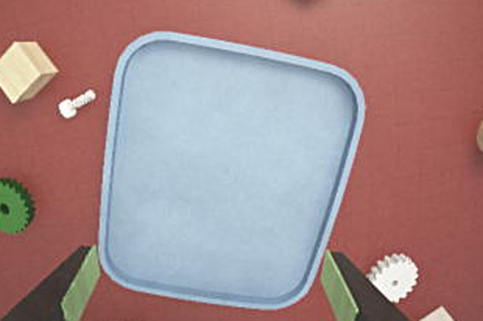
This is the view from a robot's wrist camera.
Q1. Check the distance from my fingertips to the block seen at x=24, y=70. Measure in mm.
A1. About 165 mm

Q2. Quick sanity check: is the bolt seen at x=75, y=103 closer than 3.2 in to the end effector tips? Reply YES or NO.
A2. NO

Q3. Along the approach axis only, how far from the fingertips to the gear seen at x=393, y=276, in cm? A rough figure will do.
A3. About 9 cm

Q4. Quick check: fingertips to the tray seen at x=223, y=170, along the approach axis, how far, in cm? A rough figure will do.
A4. About 10 cm

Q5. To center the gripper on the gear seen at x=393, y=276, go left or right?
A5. Right

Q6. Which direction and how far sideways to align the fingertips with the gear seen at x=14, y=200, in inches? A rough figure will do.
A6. Left: 6 in

